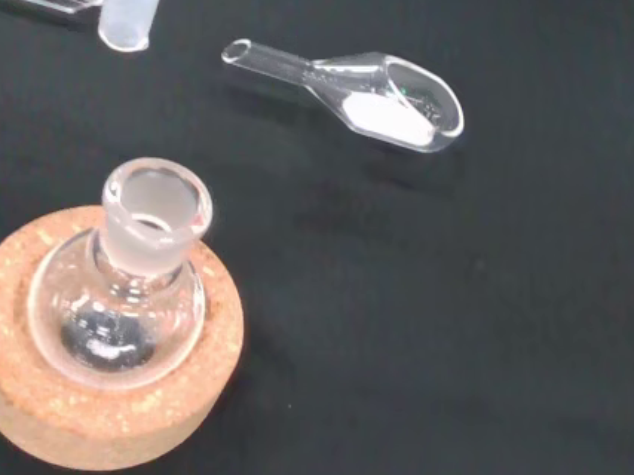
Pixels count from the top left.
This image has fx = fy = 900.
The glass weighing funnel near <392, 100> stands 2.3 centimeters high.
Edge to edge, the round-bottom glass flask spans 4.6 centimeters.
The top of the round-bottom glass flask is 9.2 centimeters above the table.
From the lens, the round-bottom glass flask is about 25.4 centimeters away.
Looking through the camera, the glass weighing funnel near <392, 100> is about 39.8 centimeters away.
